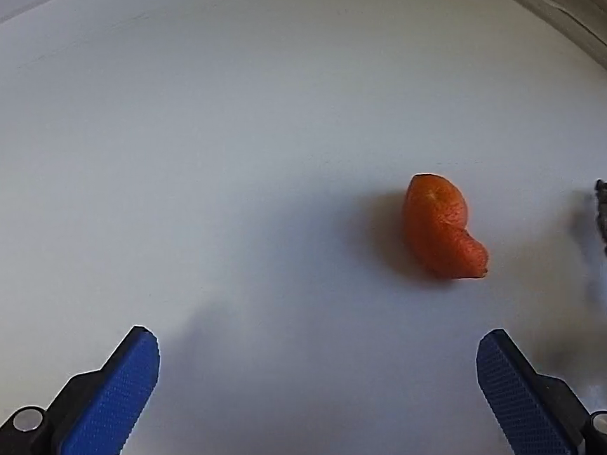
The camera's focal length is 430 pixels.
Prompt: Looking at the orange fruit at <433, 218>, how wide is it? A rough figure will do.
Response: ~27 mm.

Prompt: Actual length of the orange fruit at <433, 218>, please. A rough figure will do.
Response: ~46 mm.

